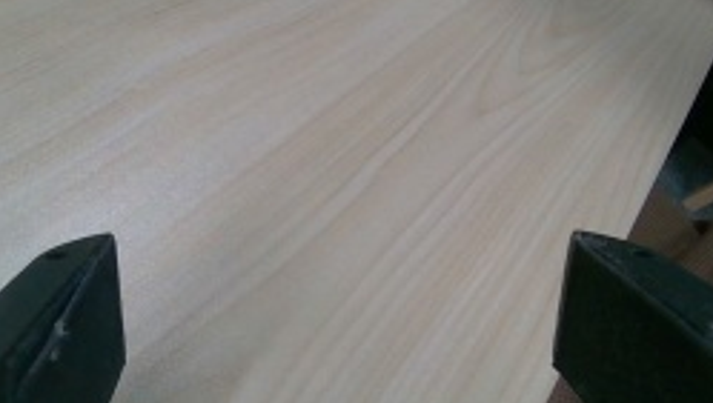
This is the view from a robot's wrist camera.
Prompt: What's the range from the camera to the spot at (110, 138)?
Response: 6.3 inches.

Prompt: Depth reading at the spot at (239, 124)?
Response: 7.2 inches.

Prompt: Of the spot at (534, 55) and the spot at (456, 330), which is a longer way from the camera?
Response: The spot at (534, 55).

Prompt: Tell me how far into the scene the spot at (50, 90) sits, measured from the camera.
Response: 6.3 inches.

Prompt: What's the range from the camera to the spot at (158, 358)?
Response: 5.4 inches.

